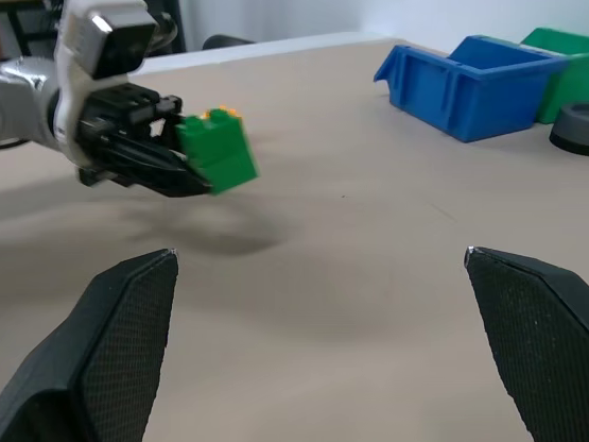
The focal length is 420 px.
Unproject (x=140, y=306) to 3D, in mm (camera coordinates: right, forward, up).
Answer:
(-28, 76, -16)

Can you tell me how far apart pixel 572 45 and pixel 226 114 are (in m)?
0.490

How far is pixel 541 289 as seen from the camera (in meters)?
0.074

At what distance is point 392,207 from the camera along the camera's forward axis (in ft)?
1.095

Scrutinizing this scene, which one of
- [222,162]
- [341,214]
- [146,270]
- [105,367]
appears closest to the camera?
[105,367]

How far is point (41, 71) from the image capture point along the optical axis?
0.277 meters

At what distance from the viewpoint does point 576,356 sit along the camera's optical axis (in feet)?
0.217

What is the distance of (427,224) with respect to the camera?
31.4 cm

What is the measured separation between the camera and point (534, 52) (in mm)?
451

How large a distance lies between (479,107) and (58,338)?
444 millimetres

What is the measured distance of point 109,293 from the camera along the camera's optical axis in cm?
7.1

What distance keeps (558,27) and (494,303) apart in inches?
24.93

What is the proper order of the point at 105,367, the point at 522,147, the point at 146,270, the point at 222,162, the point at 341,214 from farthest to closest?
1. the point at 522,147
2. the point at 341,214
3. the point at 222,162
4. the point at 146,270
5. the point at 105,367

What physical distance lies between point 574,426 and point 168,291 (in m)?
0.079

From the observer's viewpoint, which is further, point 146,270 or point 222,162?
point 222,162

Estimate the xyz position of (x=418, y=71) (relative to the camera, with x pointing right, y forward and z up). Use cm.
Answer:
(14.0, 47.2, 16.8)

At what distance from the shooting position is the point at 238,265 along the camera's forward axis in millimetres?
281

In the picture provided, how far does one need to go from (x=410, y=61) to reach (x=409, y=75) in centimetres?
1.7

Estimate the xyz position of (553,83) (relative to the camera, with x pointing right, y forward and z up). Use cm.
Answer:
(28.0, 45.3, 14.9)

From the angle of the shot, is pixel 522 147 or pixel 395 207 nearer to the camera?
pixel 395 207

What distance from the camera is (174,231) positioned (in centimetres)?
31.5

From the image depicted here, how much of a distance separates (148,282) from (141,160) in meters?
0.199

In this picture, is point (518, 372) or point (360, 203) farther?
point (360, 203)
